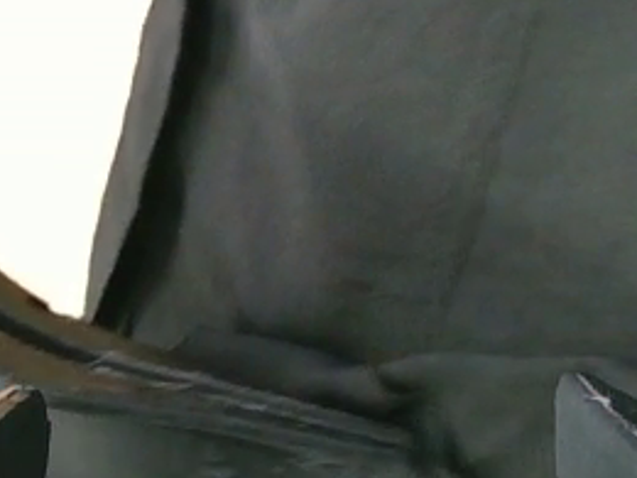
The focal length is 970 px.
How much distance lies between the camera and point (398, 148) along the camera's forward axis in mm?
175

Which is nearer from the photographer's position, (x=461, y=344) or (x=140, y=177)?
(x=461, y=344)

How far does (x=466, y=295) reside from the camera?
166 mm

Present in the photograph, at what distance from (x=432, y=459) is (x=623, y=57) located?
75 mm

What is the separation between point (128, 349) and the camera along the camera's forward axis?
0.182m

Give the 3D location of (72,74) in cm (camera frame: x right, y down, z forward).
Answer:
(-8.4, -5.6, 33.4)

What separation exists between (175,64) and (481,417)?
127 millimetres

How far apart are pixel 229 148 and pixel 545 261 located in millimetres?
99

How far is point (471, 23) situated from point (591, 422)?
0.072 meters

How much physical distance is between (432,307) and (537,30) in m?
0.051

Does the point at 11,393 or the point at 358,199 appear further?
the point at 358,199

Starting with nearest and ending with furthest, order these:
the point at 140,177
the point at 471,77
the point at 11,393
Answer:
the point at 11,393
the point at 471,77
the point at 140,177

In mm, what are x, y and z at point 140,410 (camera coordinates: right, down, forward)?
(-28, 28, 155)

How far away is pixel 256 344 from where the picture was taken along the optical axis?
0.686ft

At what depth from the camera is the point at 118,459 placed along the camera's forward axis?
0.526 feet

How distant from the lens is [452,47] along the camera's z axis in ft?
0.546

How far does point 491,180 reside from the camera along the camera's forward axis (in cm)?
16.2

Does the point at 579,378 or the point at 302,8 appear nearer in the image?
the point at 579,378

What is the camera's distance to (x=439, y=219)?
0.171 metres

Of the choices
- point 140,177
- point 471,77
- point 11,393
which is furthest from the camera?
point 140,177

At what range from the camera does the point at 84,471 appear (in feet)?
0.525

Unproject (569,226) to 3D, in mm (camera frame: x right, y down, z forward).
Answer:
(39, -2, 148)
